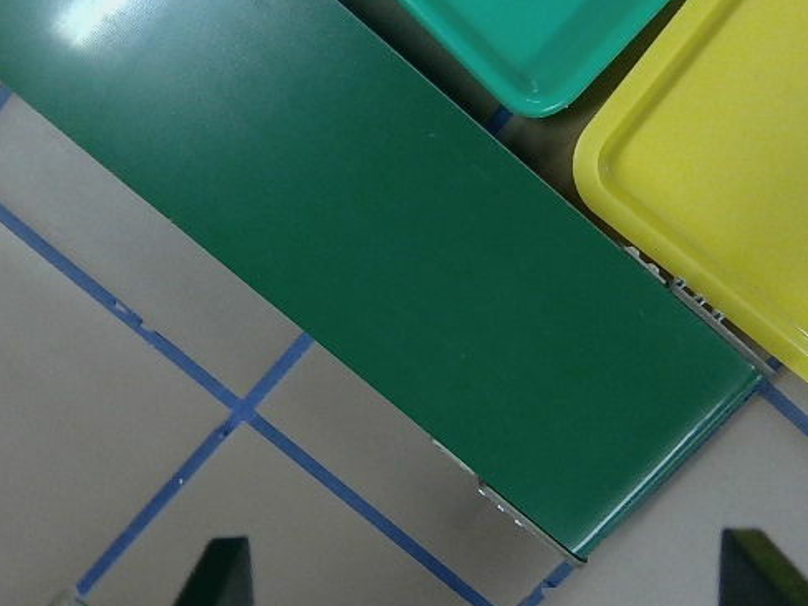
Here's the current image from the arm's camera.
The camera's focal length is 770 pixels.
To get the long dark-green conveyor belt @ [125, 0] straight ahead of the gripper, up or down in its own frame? up
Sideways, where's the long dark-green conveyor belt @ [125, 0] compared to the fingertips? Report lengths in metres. 0.170 m to the left
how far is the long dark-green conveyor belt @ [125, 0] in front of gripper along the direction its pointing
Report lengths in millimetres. 264 mm
